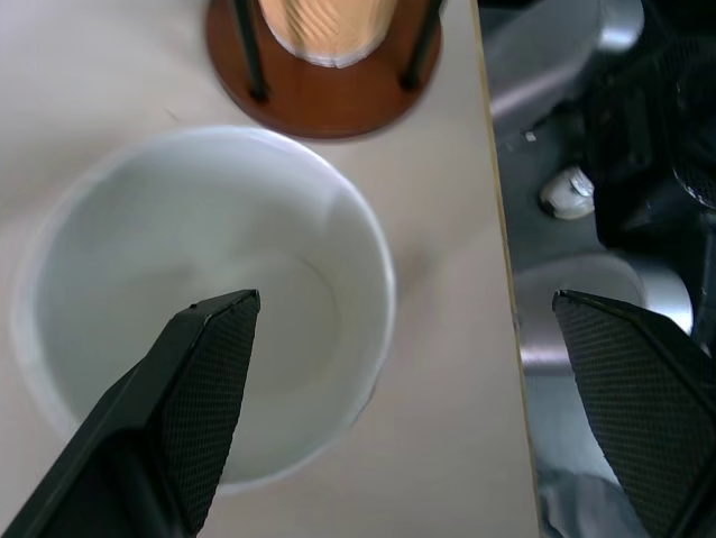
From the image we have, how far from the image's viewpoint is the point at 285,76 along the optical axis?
0.21m

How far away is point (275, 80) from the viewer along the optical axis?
0.21 meters

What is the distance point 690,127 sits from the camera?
226 millimetres

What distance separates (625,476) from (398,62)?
0.20 metres

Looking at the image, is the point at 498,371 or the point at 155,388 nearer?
the point at 155,388

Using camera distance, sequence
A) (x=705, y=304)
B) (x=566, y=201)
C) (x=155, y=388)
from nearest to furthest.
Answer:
(x=155, y=388) → (x=705, y=304) → (x=566, y=201)

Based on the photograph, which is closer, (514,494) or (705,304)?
(514,494)

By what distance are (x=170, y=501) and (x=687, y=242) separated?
0.29 metres

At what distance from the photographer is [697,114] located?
0.22 m

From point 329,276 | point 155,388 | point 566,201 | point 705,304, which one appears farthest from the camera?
point 566,201

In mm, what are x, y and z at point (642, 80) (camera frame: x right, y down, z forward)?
(165, -110, 254)

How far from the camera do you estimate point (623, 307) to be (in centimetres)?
8.3

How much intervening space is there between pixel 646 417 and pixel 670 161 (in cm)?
21.7

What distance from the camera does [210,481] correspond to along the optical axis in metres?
0.07

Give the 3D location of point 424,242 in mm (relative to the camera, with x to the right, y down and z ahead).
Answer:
(31, -12, 205)

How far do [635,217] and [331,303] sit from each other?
0.20 metres

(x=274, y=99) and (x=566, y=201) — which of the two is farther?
(x=566, y=201)

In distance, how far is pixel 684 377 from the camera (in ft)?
0.21

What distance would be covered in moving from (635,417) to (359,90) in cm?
18.2

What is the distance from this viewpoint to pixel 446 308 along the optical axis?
0.20 m

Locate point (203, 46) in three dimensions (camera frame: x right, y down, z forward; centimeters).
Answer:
(-7.6, -10.9, 21.5)

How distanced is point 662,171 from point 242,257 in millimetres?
225

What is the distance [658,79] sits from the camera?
0.803ft
